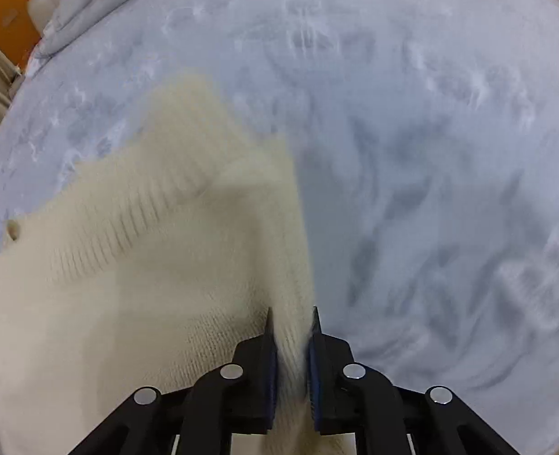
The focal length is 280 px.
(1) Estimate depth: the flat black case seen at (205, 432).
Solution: There isn't a flat black case in this view.
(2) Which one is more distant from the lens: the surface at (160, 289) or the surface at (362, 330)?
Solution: That would be the surface at (160, 289).
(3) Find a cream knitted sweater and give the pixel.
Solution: (147, 288)
